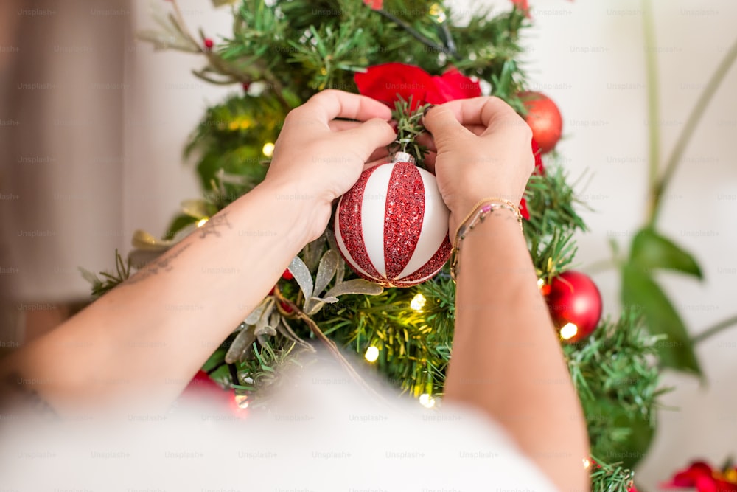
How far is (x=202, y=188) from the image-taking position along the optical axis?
1089 millimetres

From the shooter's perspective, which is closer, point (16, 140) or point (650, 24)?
point (16, 140)

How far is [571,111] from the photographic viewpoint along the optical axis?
3.73 feet

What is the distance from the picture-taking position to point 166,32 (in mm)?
659

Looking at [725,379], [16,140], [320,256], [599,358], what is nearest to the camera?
[320,256]

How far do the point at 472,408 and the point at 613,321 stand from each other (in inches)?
35.6

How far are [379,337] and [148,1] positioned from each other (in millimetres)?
947

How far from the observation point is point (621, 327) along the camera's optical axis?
0.71 meters

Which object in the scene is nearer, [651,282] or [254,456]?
[254,456]

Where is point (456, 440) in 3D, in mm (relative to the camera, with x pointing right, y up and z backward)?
(69, -153, -356)

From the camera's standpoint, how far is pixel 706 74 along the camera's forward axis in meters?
1.11

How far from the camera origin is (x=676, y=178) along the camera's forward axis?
1139 millimetres

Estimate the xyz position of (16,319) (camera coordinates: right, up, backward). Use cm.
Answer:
(-47, -10, -61)

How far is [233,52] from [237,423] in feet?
1.48

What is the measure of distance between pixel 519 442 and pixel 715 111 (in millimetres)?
1172

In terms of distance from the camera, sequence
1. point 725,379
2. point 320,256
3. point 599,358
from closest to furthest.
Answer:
point 320,256
point 599,358
point 725,379

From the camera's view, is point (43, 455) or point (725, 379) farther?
point (725, 379)

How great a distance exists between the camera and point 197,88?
117cm

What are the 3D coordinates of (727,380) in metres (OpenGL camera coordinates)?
(0.86, -0.32, -1.09)

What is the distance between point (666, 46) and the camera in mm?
1116

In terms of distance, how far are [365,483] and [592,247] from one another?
0.97 m

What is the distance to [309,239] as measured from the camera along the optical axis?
53 cm

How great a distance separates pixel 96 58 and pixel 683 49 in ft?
4.57
